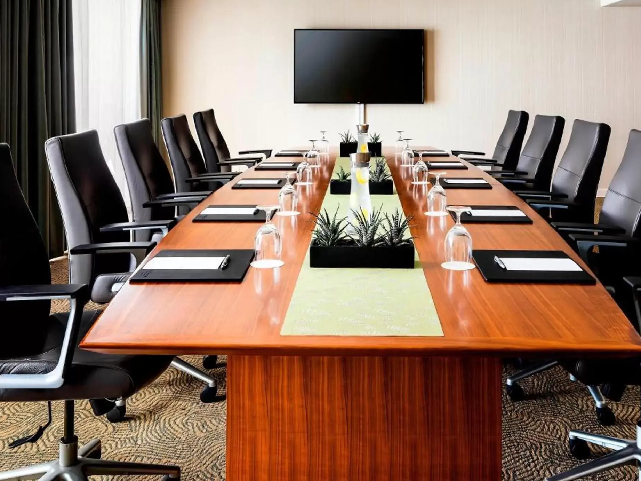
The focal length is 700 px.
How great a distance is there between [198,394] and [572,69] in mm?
6458

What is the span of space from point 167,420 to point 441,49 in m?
6.21

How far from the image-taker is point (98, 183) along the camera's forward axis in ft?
9.74

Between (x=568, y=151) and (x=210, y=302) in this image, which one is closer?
(x=210, y=302)

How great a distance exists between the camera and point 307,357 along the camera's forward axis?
69.8 inches

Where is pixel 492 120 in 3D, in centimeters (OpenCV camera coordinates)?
(200, -139, 801)

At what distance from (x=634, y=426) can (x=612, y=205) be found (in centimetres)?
94

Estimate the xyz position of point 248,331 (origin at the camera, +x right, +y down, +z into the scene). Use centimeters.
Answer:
(-15, 19, 147)

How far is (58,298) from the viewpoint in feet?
5.71

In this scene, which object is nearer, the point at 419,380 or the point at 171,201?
the point at 419,380

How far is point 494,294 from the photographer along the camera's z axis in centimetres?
170

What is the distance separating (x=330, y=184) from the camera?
349 cm

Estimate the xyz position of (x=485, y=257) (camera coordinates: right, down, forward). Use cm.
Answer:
(49, 5, 206)

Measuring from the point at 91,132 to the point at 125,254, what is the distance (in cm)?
55

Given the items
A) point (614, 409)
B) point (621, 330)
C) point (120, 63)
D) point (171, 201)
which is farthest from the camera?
point (120, 63)

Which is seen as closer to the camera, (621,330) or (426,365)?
(621,330)

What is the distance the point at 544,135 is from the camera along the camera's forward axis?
14.9 ft

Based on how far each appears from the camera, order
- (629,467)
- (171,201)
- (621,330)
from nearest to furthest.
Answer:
(621,330), (629,467), (171,201)

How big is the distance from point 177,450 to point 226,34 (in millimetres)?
6320

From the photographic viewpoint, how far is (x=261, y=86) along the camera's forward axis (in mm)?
8091

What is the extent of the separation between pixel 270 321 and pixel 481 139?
6987 millimetres

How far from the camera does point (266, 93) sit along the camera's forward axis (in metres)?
8.11

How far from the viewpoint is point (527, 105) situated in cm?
793
